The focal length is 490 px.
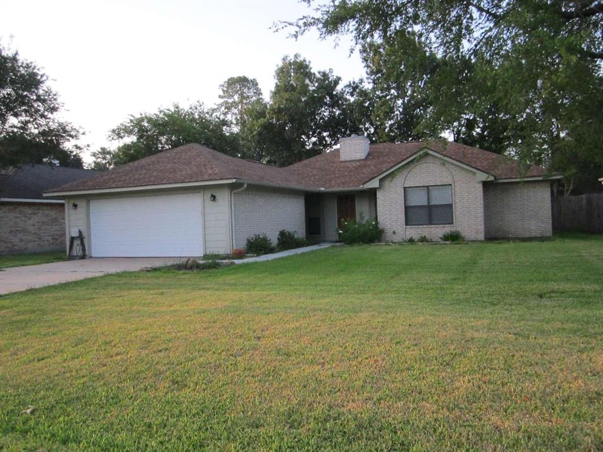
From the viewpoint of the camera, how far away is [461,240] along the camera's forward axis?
18.7 metres

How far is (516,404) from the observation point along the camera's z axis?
3.50m

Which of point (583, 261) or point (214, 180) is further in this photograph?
point (214, 180)

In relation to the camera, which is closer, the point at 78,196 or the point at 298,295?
the point at 298,295

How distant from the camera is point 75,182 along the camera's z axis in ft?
61.1

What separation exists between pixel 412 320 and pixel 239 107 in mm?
49908

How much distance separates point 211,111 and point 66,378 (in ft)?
124

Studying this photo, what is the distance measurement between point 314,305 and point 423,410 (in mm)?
3774

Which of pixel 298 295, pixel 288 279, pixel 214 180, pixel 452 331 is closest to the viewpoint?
pixel 452 331

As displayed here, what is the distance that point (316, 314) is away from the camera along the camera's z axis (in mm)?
6559

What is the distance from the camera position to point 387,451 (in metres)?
2.95

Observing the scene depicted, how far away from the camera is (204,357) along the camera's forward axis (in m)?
4.82

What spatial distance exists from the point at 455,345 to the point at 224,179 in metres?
11.4

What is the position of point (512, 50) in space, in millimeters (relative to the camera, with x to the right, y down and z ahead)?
(3245, -2701, 7578)

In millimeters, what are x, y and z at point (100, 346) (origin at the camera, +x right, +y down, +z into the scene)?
(-2180, 1305, 5328)

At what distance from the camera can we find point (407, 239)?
19594 mm

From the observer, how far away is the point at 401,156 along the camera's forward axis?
77.1 feet

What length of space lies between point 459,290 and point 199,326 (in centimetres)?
439

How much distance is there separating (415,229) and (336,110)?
781 inches

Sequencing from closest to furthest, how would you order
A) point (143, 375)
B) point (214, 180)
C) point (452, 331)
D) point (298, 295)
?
point (143, 375) < point (452, 331) < point (298, 295) < point (214, 180)

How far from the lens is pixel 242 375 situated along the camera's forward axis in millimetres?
4301

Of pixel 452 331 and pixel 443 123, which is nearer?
pixel 452 331

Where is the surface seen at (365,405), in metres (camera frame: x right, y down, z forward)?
(0.47, 1.31, 3.59)
